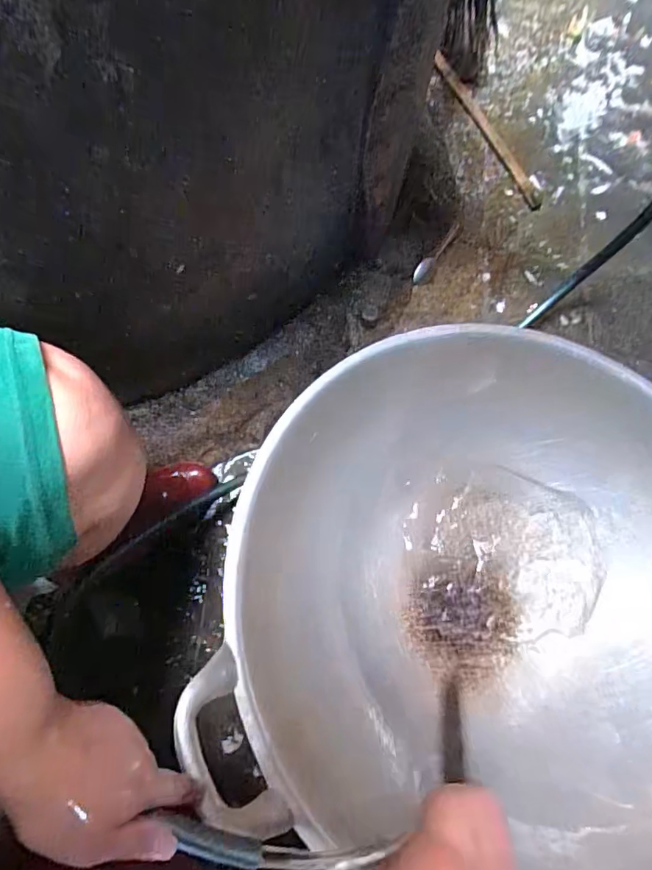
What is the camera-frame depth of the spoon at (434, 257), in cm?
93.6
